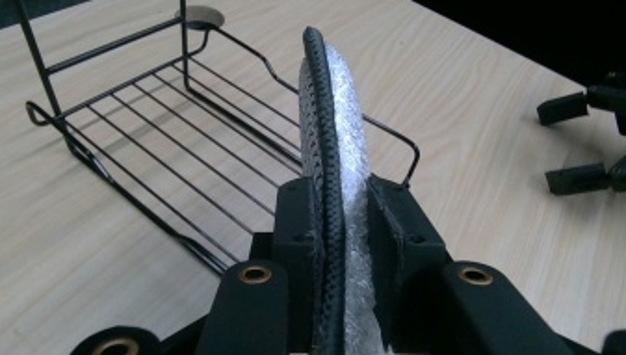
Need to know how much deeper the spot at x=123, y=196 is than the spot at x=19, y=303. Round it.
Answer:
approximately 5cm
Give the depth of the spot at x=513, y=300 relative to the camera. Round it.
Answer:
approximately 6cm
Please tell me the depth of the spot at x=443, y=23 as seen from the camera. Round it.
Answer:
approximately 51cm
